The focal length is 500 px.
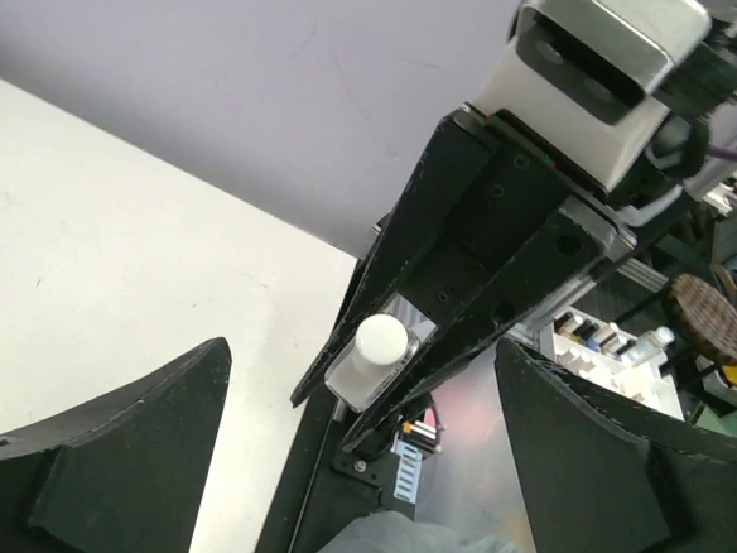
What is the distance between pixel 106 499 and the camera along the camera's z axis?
0.079m

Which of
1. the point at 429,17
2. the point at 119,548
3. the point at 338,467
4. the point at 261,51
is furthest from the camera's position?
the point at 261,51

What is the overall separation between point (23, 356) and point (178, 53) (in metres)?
0.460

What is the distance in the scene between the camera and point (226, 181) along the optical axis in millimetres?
842

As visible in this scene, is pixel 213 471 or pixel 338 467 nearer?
pixel 213 471

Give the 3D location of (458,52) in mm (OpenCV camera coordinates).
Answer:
(115, -285, 637)

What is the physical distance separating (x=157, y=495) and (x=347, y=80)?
671 millimetres

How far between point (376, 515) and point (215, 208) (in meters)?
0.493

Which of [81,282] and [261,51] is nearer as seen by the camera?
[81,282]

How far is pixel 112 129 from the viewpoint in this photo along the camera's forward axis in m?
0.819

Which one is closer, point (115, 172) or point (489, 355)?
point (115, 172)

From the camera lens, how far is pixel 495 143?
17.5 centimetres

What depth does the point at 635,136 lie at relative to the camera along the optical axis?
0.545 ft

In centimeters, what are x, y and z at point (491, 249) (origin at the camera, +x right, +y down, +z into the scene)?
(5.1, -1.1, 20.4)

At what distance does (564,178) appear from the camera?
175 mm

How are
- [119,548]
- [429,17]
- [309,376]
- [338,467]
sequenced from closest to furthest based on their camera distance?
[119,548] → [309,376] → [338,467] → [429,17]

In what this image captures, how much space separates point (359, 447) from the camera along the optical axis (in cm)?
59.5

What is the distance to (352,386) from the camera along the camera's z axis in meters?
0.184

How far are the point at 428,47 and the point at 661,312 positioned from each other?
139.8 centimetres

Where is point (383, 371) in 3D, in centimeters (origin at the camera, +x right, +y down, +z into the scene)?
(0.5, 3.3, 17.2)

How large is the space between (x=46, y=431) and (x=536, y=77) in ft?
0.567

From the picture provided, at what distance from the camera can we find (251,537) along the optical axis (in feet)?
1.635

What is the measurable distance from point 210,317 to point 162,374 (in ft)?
1.800
